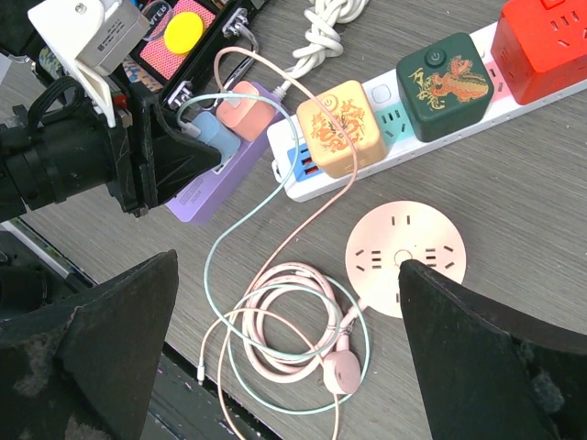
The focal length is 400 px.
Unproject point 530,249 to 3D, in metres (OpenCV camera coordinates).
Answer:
(0.201, 0.025, 0.334)

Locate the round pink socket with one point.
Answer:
[404,257]

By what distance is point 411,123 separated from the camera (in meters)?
0.347

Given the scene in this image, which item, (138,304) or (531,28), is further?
(531,28)

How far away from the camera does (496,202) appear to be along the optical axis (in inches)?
13.63

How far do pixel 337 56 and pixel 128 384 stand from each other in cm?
38.0

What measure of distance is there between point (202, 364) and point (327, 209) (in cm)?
20.7

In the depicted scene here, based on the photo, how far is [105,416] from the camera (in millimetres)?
96

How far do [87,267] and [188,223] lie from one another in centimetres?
14.8

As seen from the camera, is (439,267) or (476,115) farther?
(439,267)

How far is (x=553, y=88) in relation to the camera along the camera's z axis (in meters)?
0.304

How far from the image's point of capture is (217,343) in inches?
16.32

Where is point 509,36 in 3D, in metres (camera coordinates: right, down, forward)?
(0.156, -0.133, 0.285)

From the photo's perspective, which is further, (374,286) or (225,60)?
(225,60)

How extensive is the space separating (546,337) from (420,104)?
24.5 centimetres

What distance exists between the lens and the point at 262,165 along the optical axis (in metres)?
0.422

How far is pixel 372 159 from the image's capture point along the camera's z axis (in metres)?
0.338

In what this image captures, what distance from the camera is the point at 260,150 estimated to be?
41.5 centimetres
